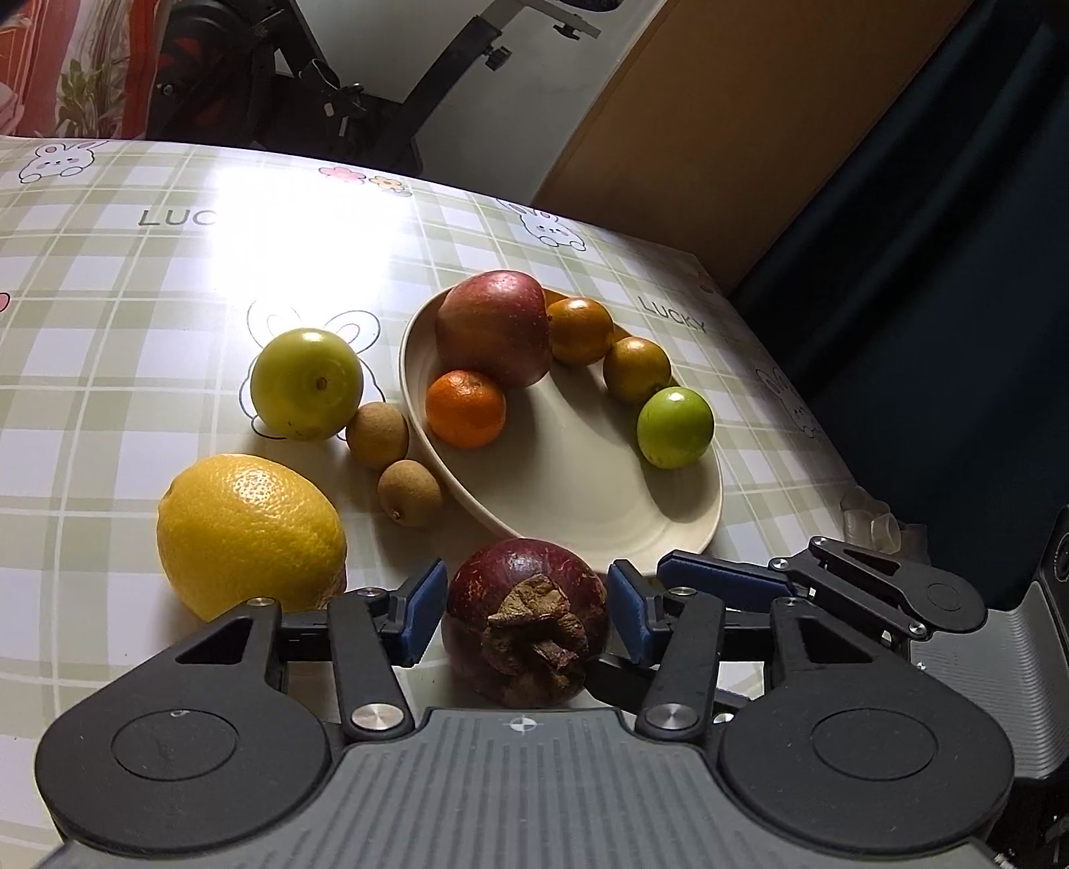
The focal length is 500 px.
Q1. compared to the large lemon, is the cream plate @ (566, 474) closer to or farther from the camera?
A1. farther

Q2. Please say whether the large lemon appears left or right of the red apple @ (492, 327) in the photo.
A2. left

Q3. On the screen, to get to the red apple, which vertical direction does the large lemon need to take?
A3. up

